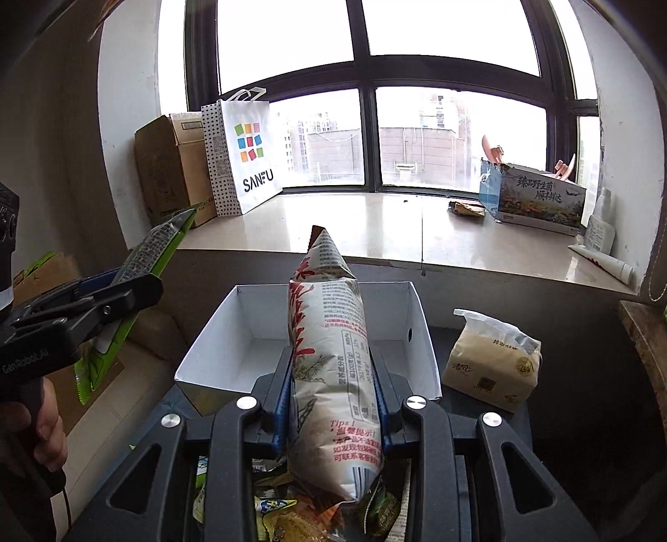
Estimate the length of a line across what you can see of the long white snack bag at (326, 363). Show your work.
Real size ≈ 3.1 cm
Edges: (292, 363), (371, 363)
Size in pixels = 371 − 292 = 79 px
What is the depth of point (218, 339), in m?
0.350
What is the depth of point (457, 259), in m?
0.408
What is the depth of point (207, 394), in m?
0.246
